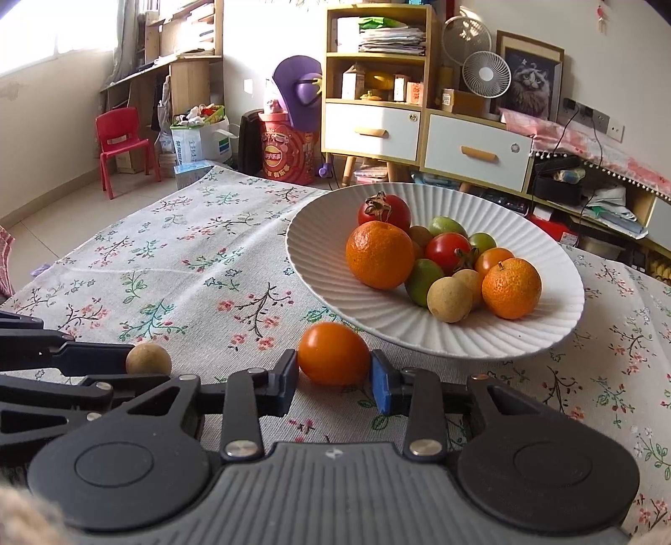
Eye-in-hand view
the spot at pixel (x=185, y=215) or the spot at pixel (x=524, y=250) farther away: the spot at pixel (x=185, y=215)
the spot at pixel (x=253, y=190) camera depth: 0.382 meters
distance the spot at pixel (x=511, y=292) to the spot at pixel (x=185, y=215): 0.327 meters
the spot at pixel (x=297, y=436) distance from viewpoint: 0.132 meters
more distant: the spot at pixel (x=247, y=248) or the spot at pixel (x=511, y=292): the spot at pixel (x=247, y=248)
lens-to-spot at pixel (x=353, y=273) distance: 0.190 meters
